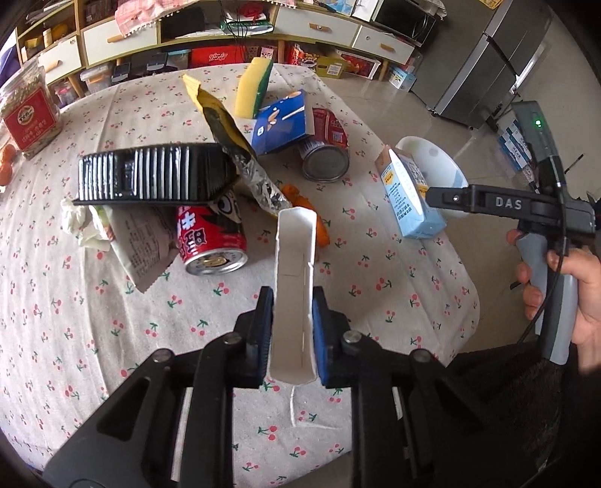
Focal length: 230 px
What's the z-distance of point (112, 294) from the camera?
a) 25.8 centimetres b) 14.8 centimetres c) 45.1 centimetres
b)
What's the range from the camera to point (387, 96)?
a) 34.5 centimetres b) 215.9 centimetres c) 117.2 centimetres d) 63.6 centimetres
c)
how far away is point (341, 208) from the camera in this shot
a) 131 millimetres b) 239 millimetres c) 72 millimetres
b)
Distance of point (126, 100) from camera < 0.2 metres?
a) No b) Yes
a)
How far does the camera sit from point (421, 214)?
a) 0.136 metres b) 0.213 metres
b)
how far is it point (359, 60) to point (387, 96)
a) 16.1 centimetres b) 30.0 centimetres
b)
